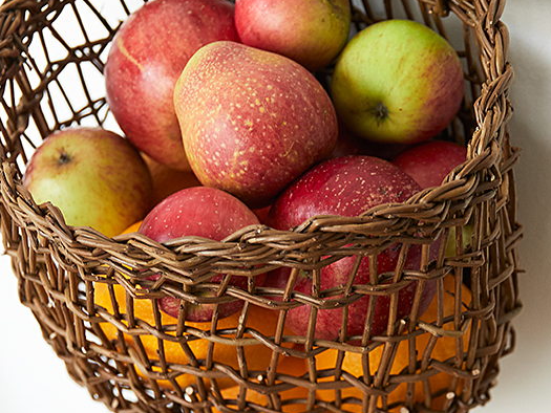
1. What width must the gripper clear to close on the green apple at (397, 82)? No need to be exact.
Close to 6 cm.
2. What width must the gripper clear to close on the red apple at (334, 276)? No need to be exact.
Close to 8 cm.
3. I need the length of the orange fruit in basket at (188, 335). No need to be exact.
Estimated 8 cm.
